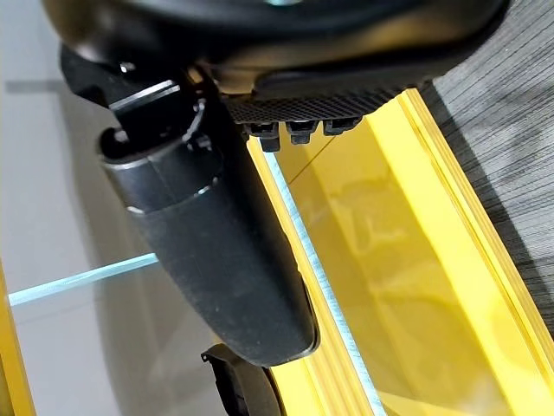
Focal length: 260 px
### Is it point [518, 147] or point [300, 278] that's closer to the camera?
Of point [300, 278] and point [518, 147], the one nearer the lens is point [300, 278].

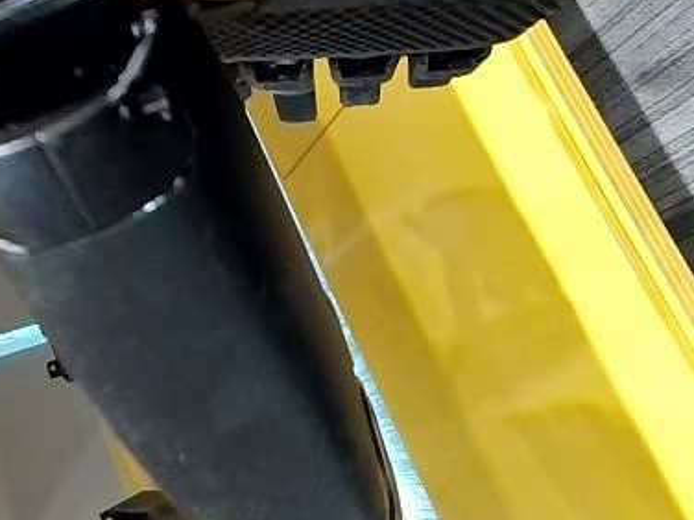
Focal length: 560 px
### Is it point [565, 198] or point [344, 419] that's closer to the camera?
Of point [344, 419] and point [565, 198], the one nearer the lens is point [344, 419].

